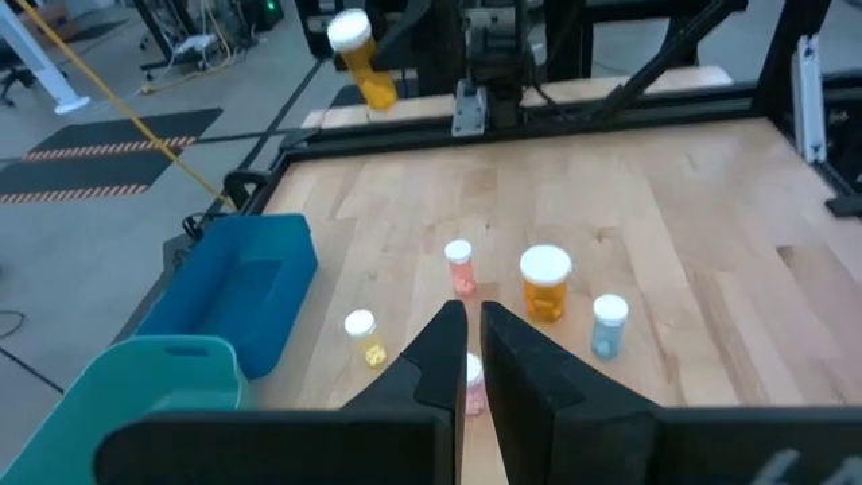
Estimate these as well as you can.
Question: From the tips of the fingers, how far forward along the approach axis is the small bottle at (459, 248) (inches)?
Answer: Around 12.1 inches

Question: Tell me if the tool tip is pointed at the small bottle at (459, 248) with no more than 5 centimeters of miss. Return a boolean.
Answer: False

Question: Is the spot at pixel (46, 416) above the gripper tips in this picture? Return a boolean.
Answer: False

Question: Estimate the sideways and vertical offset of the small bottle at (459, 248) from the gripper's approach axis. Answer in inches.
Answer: Right 0.5 inches / down 3.7 inches

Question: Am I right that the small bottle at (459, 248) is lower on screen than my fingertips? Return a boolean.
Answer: False

